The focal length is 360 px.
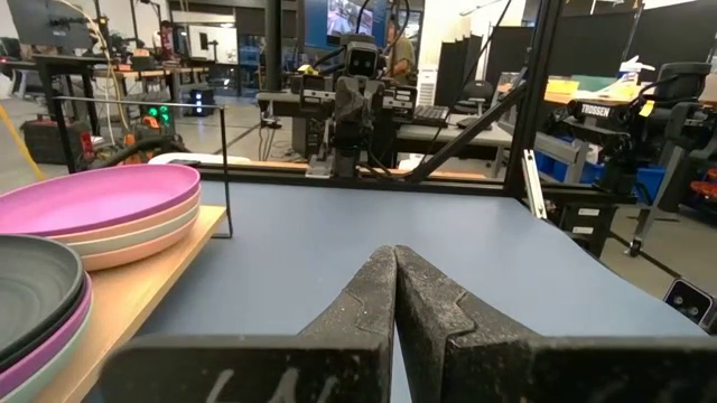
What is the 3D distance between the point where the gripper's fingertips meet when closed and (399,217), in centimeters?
51.3

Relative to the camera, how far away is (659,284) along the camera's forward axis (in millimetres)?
2104

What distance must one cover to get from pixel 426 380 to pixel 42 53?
448.6 centimetres

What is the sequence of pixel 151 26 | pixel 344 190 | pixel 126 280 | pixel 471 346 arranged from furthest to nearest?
pixel 151 26, pixel 344 190, pixel 126 280, pixel 471 346

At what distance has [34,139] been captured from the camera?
3071 millimetres

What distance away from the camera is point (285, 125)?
1.226 m

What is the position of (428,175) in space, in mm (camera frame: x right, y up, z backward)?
(142, 62, -770)

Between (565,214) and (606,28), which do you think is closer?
(565,214)

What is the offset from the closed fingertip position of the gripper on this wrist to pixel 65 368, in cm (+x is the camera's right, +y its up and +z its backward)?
(-19.1, -8.1, -11.0)

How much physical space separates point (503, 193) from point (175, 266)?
0.660m

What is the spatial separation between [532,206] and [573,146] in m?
2.068

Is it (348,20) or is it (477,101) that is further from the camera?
(477,101)

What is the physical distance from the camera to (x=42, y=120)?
10.279 ft

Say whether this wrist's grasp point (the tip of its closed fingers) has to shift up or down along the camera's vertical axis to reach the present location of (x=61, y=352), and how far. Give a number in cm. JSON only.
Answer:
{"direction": "down", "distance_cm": 6.5}

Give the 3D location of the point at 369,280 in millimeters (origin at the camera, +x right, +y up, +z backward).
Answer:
(2, -17, -82)

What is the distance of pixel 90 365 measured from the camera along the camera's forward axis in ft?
0.753

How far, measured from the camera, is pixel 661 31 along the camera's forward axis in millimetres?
2568

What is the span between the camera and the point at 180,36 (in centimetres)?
437.7

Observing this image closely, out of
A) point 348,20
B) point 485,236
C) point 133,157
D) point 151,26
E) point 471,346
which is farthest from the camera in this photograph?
point 151,26

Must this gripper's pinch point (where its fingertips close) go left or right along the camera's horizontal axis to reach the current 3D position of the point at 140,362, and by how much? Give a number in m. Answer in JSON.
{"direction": "left", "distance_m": 0.032}

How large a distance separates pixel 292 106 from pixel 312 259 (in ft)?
2.343

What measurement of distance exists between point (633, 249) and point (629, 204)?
2166mm

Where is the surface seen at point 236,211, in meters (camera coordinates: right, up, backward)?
(-0.206, -0.011, -0.599)

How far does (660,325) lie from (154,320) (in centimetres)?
50.3

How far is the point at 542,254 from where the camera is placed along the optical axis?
1.731ft

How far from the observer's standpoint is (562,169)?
256.5 centimetres

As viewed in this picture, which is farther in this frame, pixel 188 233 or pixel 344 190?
pixel 344 190
